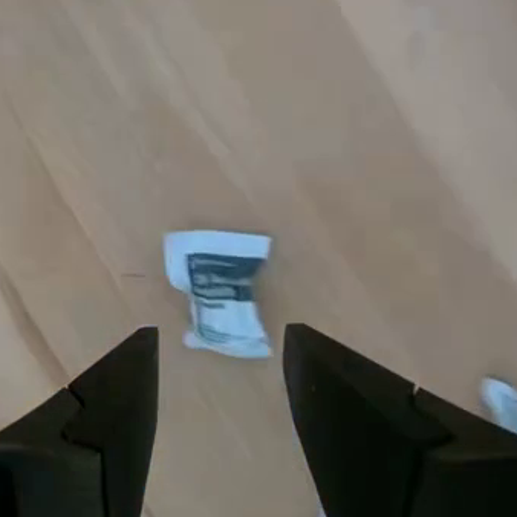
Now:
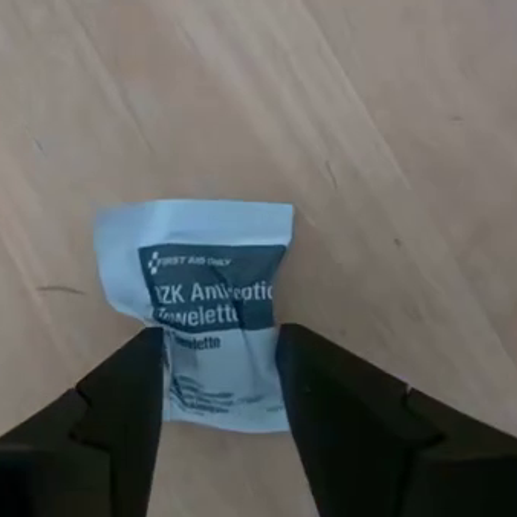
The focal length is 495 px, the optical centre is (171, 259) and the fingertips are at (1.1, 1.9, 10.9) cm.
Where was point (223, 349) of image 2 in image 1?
[226, 310]
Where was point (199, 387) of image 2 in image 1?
[212, 329]
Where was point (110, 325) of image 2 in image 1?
[161, 294]
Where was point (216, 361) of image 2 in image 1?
[222, 316]
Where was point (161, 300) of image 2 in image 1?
[195, 282]
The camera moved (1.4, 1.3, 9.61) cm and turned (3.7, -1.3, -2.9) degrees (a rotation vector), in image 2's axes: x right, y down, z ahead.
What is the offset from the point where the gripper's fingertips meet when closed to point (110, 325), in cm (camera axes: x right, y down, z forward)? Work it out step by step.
In image 1: (161, 294)
Lens distortion: small
Without the rotation = (161, 294) rotated by (-3.7, 1.3, 2.9) degrees = (170, 326)
Disparity in x = 170 − 110 = 60 px
Pixels from centre = 170 − 171 = -1 px
Depth = (focal length × move right − pixels from centre × move ahead) ÷ disparity = (495 × 1.4 − (-1) × 9.61) ÷ 60 = (693 − (-9.61)) ÷ 60 = 702.61 ÷ 60 = 11.7 cm
Right of the camera = (x − centre x) × depth ÷ focal length = (110 − 171) × 11.7 ÷ 495 = -1.4 cm
Down from the camera = (y − centre y) × depth ÷ focal length = (325 − 259) × 11.7 ÷ 495 = 1.6 cm
Offset = (right, down, depth) − fingertips = (-1.4, 1.6, 11.7) − (1.1, 1.9, 10.9) = (-2.5, -0.3, 0.8) cm
Between the fingers? maybe
